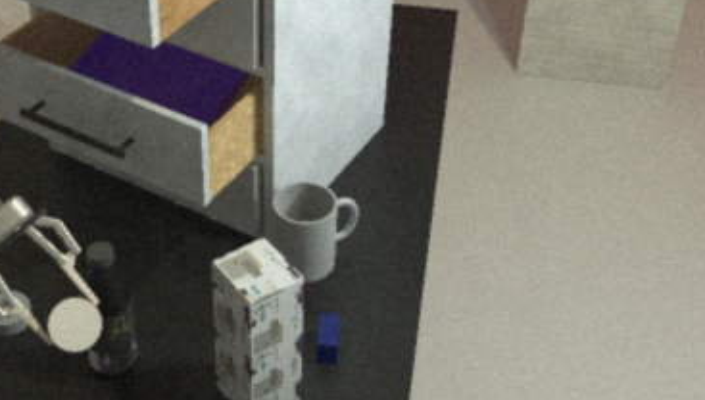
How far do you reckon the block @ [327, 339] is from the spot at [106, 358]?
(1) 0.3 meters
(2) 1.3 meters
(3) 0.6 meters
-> (1) 0.3 meters
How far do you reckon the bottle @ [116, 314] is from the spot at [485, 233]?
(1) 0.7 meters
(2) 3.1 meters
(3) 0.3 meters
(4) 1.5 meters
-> (4) 1.5 meters
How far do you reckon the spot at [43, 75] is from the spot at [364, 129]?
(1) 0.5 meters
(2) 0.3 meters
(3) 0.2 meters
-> (1) 0.5 meters
